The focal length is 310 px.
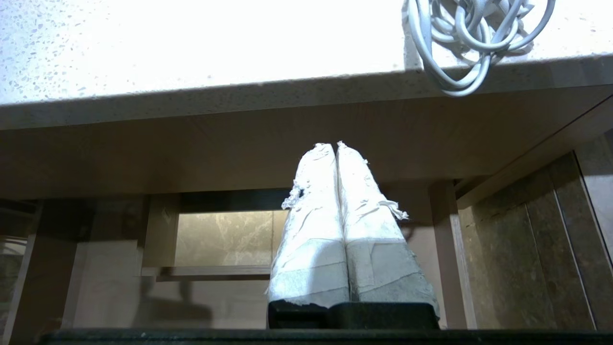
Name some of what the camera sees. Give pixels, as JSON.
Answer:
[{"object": "cord", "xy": [467, 43]}]

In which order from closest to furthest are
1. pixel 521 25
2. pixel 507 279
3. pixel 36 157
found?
pixel 521 25 → pixel 36 157 → pixel 507 279

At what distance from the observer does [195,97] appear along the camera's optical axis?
25.4 centimetres

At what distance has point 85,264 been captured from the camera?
2.549 ft

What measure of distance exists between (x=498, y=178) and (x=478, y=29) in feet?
1.370

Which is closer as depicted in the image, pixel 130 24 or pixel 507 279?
pixel 130 24

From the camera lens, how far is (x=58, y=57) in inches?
10.81

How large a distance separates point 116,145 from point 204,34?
179 millimetres

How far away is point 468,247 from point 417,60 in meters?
0.742

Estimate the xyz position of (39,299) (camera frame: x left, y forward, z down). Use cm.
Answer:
(60.6, 68.8, 27.9)

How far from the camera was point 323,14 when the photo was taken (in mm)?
256

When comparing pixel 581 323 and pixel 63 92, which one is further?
pixel 581 323

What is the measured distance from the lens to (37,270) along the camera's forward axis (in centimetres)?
68.6

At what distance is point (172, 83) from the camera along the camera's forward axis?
249 mm

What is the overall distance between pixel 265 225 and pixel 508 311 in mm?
692

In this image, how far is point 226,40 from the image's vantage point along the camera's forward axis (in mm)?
258

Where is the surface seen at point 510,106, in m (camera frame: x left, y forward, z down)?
(-0.195, 0.297, -0.066)

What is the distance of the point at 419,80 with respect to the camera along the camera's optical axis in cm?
23.7
